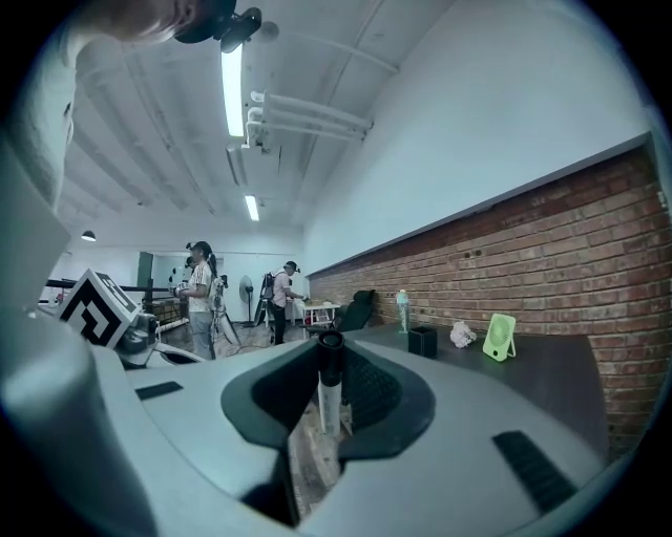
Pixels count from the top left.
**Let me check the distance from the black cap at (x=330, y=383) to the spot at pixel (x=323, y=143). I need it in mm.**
2802 millimeters

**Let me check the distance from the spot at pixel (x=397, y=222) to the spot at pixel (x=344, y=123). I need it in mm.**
1395 millimeters

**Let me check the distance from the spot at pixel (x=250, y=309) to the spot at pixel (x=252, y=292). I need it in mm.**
549 millimeters

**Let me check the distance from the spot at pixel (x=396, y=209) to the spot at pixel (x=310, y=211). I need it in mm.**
3451 millimeters

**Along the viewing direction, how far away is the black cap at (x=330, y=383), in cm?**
9.7 centimeters

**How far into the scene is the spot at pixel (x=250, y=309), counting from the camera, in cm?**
436.1 centimeters

